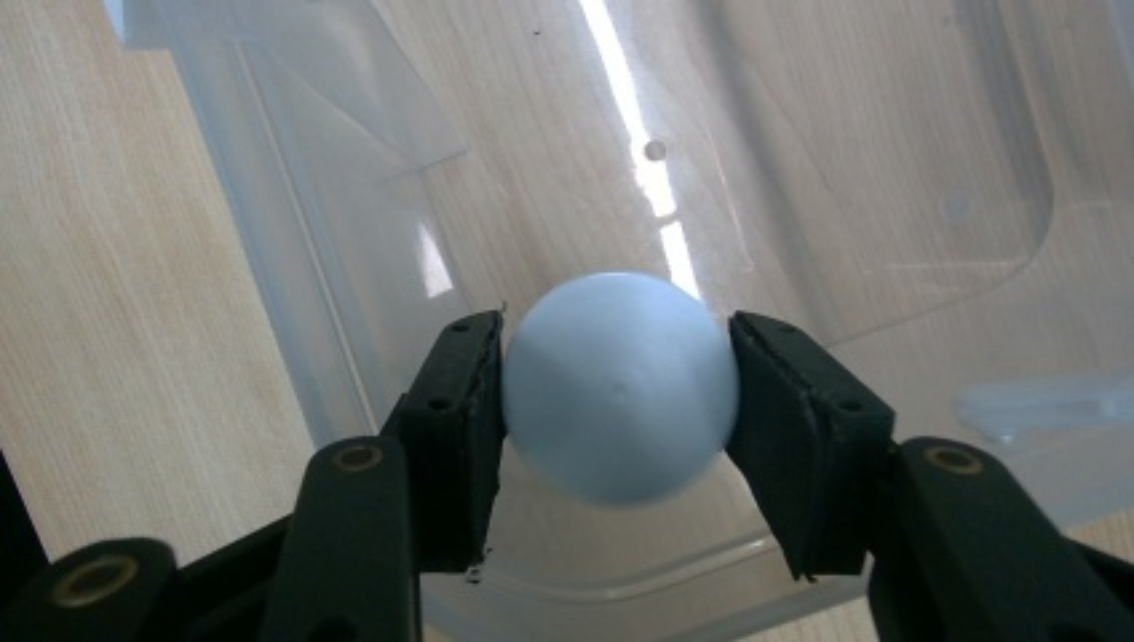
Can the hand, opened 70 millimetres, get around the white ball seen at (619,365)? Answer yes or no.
yes
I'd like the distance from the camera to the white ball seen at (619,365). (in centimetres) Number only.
9
